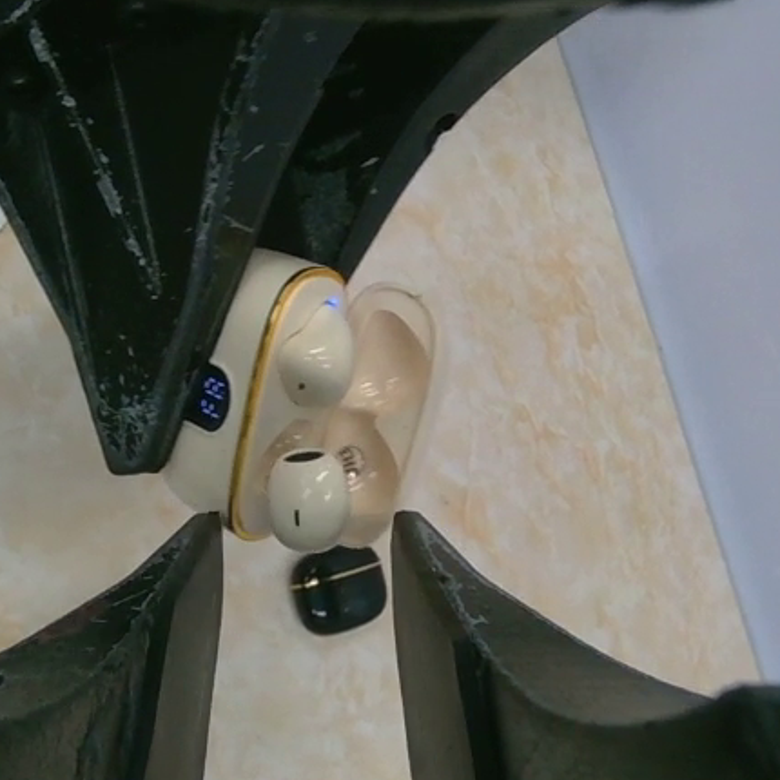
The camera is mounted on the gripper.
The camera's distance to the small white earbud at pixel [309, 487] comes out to 5.3 inches.
